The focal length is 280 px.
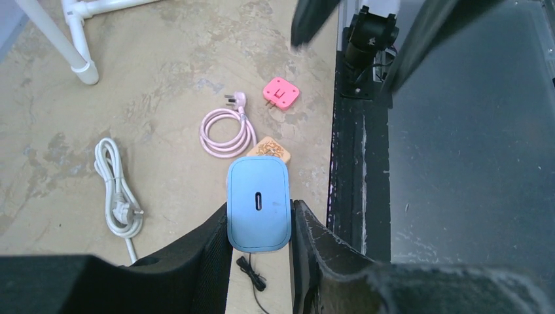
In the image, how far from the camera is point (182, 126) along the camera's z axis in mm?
552

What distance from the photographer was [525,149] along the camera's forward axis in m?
0.57

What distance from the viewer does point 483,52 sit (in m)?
0.67

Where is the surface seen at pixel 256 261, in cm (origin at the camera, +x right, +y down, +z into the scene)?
(-4.1, 17.0, 46.4)

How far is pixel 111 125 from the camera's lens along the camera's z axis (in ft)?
1.78

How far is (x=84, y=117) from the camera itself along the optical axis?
0.55 metres

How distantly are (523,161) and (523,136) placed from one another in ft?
0.20

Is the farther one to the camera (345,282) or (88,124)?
(88,124)

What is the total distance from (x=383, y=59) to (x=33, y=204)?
0.73 metres

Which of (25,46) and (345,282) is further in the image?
(25,46)

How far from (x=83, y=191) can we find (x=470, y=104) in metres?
0.79

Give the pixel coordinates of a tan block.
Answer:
(275,148)

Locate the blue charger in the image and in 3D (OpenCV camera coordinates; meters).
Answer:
(259, 203), at (-0.010, 0.019, 0.123)

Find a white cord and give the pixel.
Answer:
(124, 210)

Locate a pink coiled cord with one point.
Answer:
(205, 133)

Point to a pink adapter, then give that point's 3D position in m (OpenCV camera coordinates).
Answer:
(281, 93), at (0.000, -0.136, 0.578)

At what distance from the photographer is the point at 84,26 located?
0.63 m

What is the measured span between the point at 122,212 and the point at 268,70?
0.40m

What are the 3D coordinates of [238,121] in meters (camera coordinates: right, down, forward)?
(-0.087, -0.076, 0.565)

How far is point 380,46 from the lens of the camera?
522 millimetres

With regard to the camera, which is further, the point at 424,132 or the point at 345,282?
the point at 424,132

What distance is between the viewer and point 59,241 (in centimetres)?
45.6
